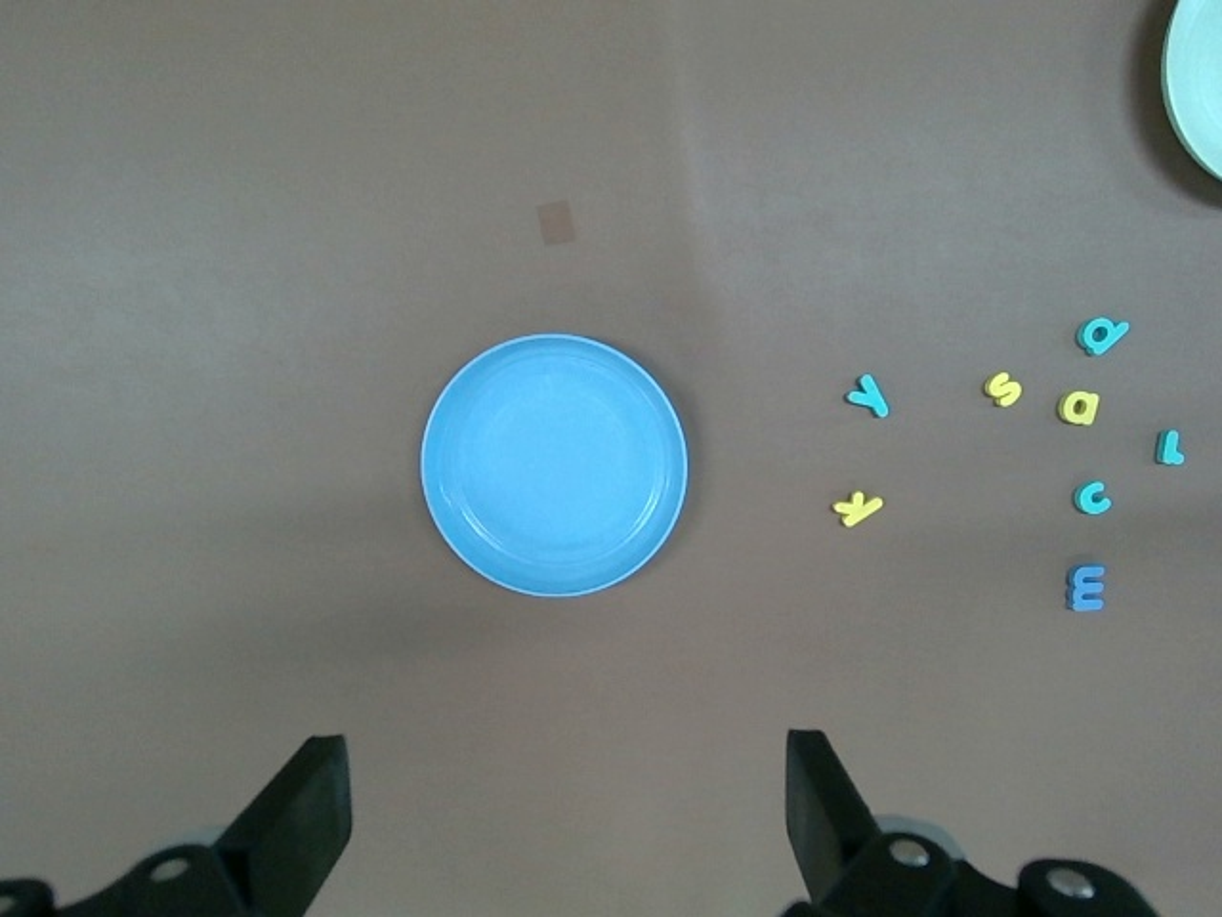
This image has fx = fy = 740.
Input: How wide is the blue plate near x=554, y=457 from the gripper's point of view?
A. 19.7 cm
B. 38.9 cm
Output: A
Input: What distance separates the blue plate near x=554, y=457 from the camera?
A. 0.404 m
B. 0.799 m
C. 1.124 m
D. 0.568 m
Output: D
